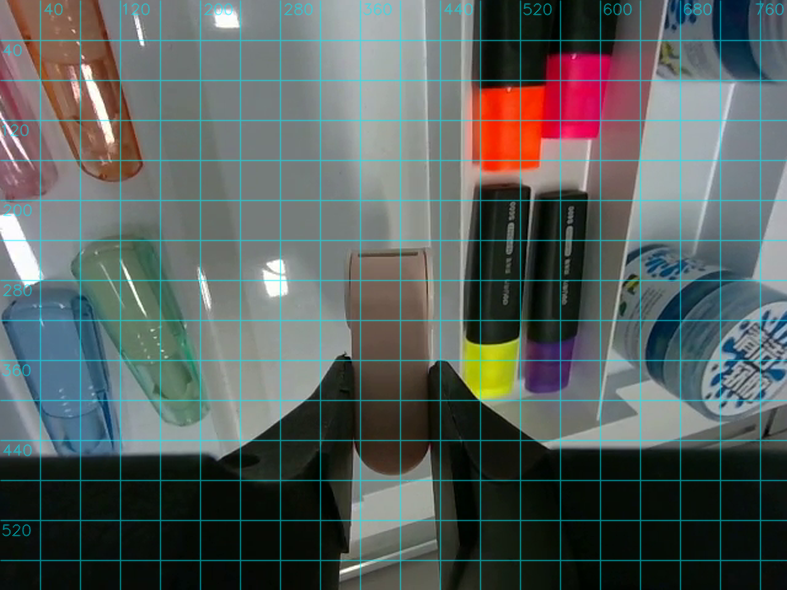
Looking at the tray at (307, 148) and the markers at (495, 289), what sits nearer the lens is the tray.
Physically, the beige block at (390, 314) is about 6 cm in length.
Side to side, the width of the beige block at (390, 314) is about 2 cm.
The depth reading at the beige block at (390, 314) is 14 cm.
